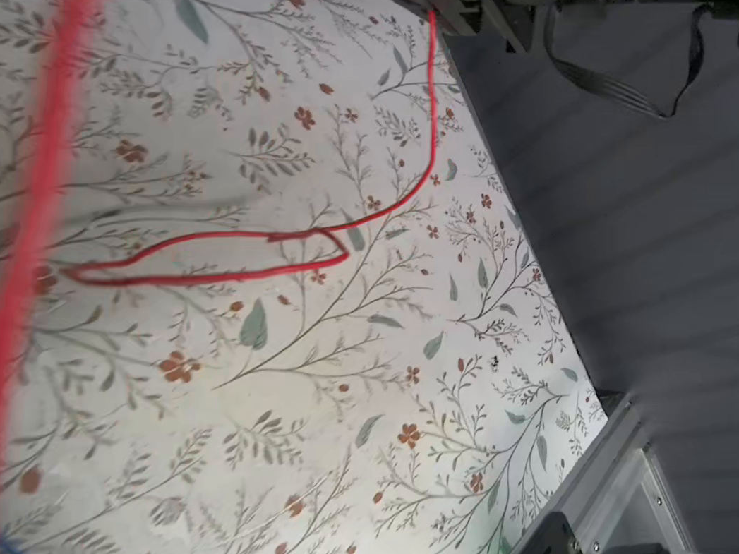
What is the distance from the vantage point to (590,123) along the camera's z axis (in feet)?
1.66

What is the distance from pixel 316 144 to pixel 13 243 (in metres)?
0.20

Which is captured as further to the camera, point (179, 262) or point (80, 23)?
point (80, 23)

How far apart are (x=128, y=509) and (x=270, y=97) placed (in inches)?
11.00

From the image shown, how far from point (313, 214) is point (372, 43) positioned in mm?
194

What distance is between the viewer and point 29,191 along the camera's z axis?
30.9 cm

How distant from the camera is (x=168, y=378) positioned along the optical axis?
30.6cm

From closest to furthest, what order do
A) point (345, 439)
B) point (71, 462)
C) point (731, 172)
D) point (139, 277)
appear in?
point (71, 462)
point (139, 277)
point (345, 439)
point (731, 172)

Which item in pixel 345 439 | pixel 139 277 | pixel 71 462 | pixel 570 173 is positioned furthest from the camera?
pixel 570 173

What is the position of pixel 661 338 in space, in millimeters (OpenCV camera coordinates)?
(347, 66, 499)

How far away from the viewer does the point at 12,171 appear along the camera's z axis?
309 mm

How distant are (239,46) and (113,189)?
0.15 metres

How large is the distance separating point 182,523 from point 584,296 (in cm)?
48.1

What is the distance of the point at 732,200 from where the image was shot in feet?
1.35

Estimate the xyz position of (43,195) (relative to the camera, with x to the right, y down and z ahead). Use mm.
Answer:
(-165, -37, 311)

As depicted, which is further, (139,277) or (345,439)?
(345,439)

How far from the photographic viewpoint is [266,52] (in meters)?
0.42

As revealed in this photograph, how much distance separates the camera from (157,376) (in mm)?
304

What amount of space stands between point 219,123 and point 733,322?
507 millimetres

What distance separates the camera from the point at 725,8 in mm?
167

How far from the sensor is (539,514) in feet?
1.34

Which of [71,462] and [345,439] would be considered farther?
[345,439]

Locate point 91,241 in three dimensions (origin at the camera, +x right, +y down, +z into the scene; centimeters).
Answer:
(-14.6, -1.5, 31.4)
